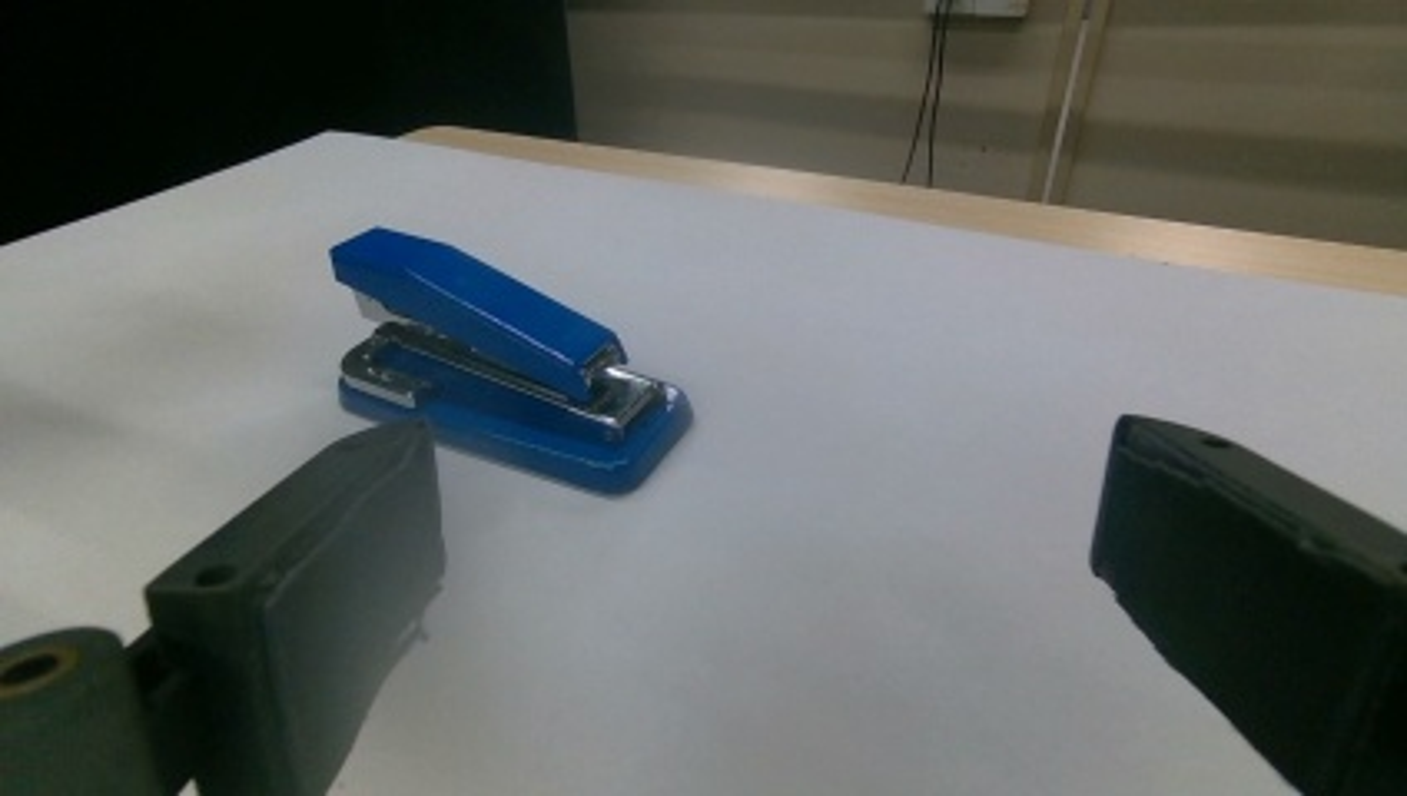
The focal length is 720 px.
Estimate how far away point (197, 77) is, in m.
0.773
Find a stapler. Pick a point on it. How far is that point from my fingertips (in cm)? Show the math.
Where the fingertips would meet: at (759, 439), depth ~ 11.2 cm
Stapler: at (486, 359), depth ~ 24.7 cm
Forward = object depth - fingertip depth = 24.7 - 11.2 = 13.5 cm
Right of the fingertips ~ -8.3 cm
Down from the fingertips ~ -1.9 cm
Distance = sqrt(forward**2 + right**2 + down**2) = sqrt(13.5**2 + (-8.3)**2 + (-1.9)**2) = 16.0 cm
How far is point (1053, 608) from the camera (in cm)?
18.2
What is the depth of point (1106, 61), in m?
1.198
